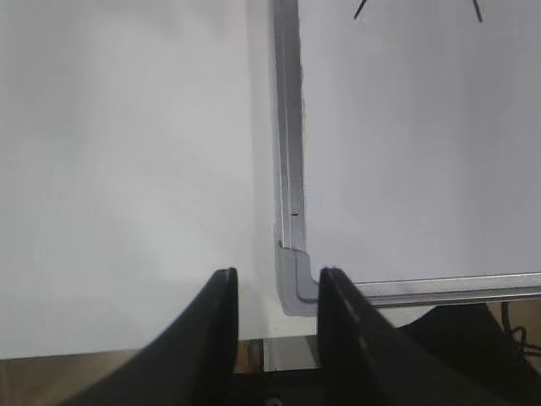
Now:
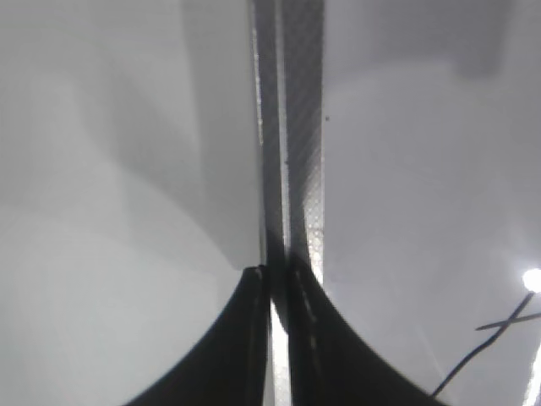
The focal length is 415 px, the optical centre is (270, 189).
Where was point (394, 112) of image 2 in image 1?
out of view
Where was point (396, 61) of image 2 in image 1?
out of view
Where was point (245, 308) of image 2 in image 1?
on the gripper
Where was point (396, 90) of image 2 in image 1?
out of view
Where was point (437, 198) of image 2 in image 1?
out of view
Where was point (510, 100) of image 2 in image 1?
out of view
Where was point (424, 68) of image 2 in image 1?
out of view
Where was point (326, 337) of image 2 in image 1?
on the gripper
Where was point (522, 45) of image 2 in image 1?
out of view
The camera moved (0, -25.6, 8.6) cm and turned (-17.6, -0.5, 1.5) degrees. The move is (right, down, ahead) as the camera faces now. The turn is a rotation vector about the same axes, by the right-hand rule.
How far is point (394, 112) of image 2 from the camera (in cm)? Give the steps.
In image 1: out of view, so can't triangulate
Depth ≈ 10.6 cm
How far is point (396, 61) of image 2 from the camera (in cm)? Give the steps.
In image 1: out of view, so can't triangulate
Depth ≈ 10.1 cm
